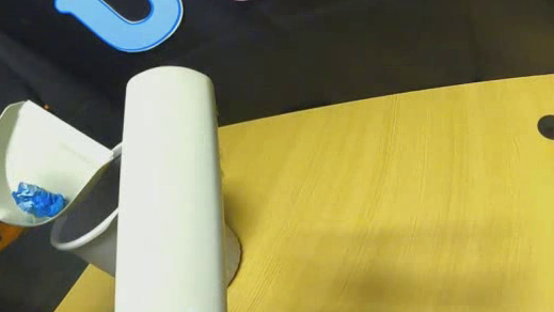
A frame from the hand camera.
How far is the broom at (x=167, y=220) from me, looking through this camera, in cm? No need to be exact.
About 10 cm.

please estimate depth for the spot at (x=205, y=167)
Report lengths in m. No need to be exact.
About 0.11 m.

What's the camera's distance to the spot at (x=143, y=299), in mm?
About 83 mm.

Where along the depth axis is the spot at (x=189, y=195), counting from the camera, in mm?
About 104 mm.

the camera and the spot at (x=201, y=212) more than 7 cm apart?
Yes.

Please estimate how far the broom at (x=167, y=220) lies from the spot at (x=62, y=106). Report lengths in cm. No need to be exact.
About 87 cm.

